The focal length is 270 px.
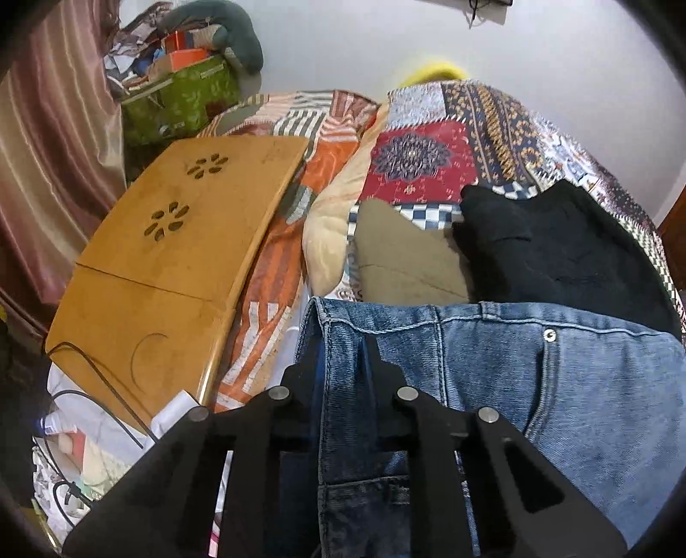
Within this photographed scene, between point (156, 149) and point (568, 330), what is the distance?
1496 millimetres

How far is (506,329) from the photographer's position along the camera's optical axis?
118 mm

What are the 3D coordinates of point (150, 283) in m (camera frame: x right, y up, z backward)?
(-0.236, -0.006, -0.261)

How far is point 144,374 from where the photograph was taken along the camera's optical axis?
20.5 cm

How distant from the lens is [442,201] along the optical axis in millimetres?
283

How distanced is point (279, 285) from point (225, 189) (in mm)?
179

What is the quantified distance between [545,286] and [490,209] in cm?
8.6

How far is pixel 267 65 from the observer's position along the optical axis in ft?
3.114

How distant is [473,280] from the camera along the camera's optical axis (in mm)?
194

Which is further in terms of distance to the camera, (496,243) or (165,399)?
(165,399)

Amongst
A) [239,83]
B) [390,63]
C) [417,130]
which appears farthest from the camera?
[239,83]

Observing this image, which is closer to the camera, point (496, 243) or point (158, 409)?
point (496, 243)

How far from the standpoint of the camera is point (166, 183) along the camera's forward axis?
365mm

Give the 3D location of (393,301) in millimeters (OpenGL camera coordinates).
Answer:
(32, -14, -165)

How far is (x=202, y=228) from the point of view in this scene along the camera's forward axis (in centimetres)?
31.0

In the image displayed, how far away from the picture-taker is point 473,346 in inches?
4.73

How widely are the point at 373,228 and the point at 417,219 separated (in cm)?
11.4

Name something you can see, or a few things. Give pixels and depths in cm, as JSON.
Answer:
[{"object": "wooden lap desk", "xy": [170, 266], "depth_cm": 27.5}]
